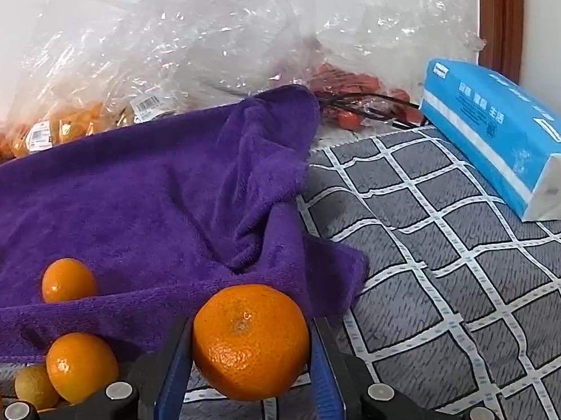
How wide is the big orange from the gripper's point of view?
[a] 3.7 cm [b] 2.4 cm
[a] 3.7 cm

Give me the depth of the purple towel.
[a] 38.7 cm [b] 23.5 cm [c] 63.7 cm
[b] 23.5 cm

How far does the blue tissue pack lie from the point of view of this shot?
[a] 25.8 cm [b] 58.2 cm [c] 38.8 cm [d] 17.2 cm
[d] 17.2 cm

